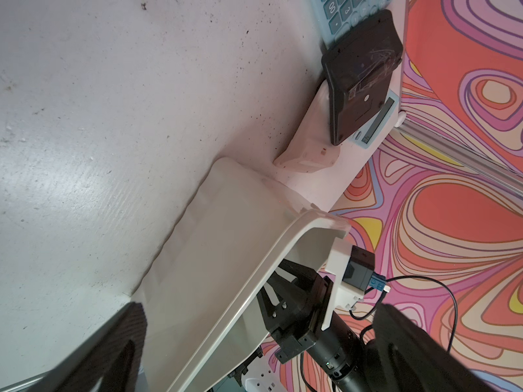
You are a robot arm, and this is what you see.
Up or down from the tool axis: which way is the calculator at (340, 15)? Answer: up
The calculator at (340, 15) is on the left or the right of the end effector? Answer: right
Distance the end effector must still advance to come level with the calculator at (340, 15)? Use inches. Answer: 10.0
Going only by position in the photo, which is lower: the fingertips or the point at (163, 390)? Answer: the point at (163, 390)
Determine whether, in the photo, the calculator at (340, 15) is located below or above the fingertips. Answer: above
